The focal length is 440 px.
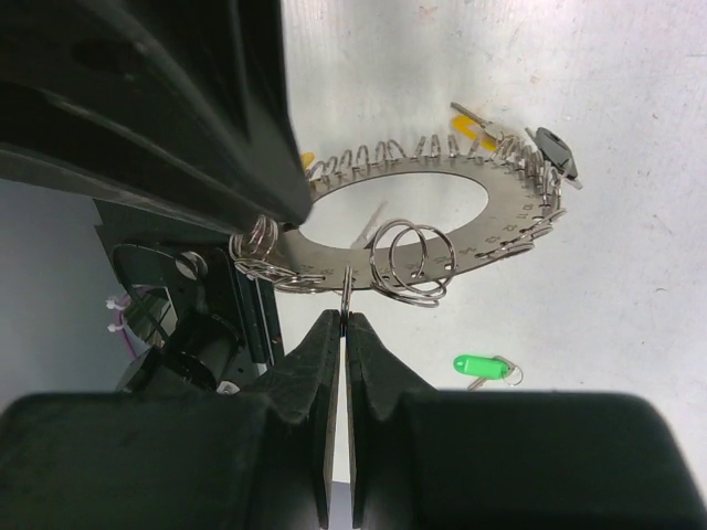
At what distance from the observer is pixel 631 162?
0.281 meters

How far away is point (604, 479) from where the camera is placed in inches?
1.16

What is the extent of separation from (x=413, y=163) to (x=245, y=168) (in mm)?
219

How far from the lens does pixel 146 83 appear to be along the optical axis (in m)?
0.062

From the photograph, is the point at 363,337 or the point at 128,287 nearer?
the point at 363,337

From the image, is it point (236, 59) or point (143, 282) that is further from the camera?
point (143, 282)

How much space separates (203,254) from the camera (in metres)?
0.377

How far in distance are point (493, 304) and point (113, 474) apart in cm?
35.9

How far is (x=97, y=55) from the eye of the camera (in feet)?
0.181

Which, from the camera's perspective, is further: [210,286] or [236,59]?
[210,286]

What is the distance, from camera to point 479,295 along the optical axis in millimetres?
359

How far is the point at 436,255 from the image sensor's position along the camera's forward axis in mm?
151

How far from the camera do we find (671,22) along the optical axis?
0.781ft

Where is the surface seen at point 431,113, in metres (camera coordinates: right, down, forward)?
(0.053, -0.099, 0.287)

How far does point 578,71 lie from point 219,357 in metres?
0.343

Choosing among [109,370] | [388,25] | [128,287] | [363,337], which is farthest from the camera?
[109,370]

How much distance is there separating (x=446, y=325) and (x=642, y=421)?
1.178 ft

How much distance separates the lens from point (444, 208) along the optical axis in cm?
32.2

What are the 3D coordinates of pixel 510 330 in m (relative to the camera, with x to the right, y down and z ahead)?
(0.138, 0.058, 0.374)

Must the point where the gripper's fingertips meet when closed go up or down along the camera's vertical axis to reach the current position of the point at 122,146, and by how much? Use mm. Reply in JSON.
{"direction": "up", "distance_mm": 44}

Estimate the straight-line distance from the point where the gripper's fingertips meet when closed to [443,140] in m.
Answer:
0.190

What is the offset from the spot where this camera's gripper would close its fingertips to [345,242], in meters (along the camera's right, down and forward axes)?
(-0.002, -0.036, 0.205)

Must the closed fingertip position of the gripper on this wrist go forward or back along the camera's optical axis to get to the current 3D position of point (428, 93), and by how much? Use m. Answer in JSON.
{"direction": "forward", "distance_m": 0.131}

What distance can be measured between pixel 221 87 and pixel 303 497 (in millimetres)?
76

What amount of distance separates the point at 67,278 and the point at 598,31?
494 millimetres

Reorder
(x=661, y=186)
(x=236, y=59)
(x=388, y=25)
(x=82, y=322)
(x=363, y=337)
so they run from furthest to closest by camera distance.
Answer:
1. (x=82, y=322)
2. (x=661, y=186)
3. (x=388, y=25)
4. (x=363, y=337)
5. (x=236, y=59)

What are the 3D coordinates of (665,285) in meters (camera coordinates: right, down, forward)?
(0.238, 0.017, 0.325)
